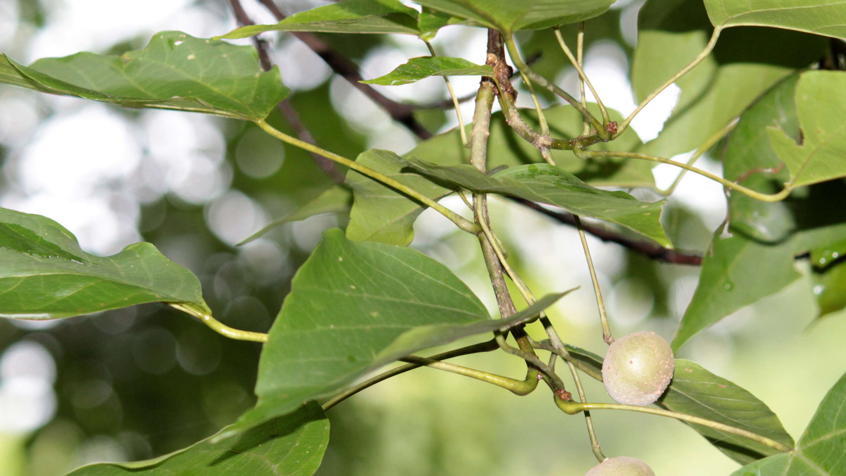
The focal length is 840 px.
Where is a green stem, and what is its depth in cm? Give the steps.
Pixel: (673, 414)
Endpoints: (557, 397), (789, 448)
Span in the image = √((789 − 557)² + (448 − 397)²) = 238 px
Actual span ≈ 6.1 cm
Depth = focal length × actual span / span in the image = 840 × 6.1 / 238 = 21.5 cm
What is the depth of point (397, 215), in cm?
27.0
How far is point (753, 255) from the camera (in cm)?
33.6
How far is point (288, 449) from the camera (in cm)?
23.0
